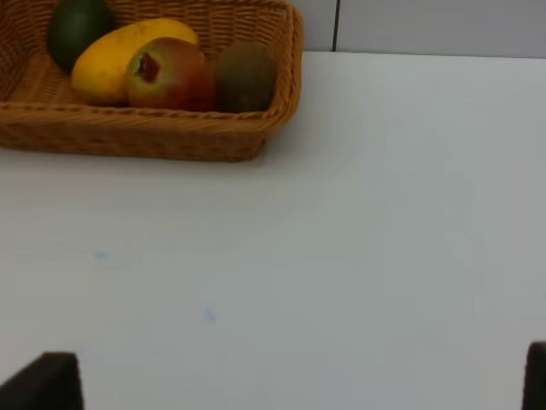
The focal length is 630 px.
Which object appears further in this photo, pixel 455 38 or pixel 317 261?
pixel 455 38

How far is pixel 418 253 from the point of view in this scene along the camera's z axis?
49.0 centimetres

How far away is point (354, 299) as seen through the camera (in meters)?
0.458

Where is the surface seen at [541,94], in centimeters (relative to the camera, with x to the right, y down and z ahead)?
(26.7, -11.0, 63.7)

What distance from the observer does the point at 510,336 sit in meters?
0.438

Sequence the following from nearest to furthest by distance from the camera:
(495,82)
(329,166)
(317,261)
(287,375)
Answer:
(287,375) → (317,261) → (329,166) → (495,82)

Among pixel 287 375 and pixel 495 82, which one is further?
pixel 495 82

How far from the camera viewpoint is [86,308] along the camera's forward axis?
17.76 inches

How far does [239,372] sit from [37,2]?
434 millimetres

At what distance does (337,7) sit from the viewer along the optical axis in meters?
0.649

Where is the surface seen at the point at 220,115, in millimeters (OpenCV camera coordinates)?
(-41, -71, 503)

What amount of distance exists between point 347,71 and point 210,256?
27.9cm

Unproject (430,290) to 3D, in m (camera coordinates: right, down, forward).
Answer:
(0.116, 0.063, 0.465)

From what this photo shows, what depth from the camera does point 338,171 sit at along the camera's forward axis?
554 mm

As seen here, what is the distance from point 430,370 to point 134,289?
0.215 m

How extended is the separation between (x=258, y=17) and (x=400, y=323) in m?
0.351

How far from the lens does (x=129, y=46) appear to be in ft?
1.867

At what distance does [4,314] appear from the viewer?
447 mm

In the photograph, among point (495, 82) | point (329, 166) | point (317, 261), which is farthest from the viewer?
point (495, 82)

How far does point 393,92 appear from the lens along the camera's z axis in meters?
0.635

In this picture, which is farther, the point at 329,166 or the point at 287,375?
the point at 329,166

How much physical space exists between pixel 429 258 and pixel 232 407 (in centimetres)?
19.1

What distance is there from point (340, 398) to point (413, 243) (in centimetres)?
14.8
